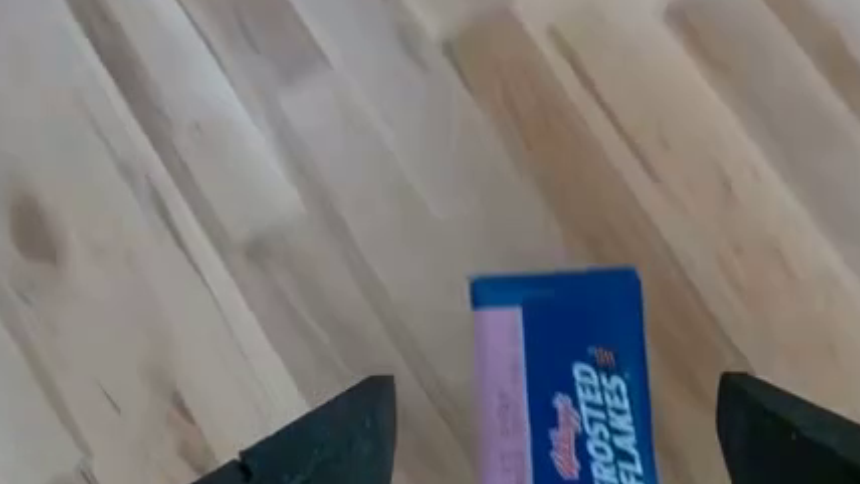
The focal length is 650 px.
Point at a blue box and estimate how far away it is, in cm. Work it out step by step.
Pixel: (557, 422)
Opposite edges: (480, 432), (649, 419)
Size in pixels = √((649 − 480)² + (432 − 419)²) = 169 px
True size ≈ 3.9 cm
Depth = focal length × true size ÷ size in pixels = 650 × 3.9 ÷ 169 = 15.0 cm
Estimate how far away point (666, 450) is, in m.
0.271
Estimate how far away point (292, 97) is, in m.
0.295
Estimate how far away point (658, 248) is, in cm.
28.2
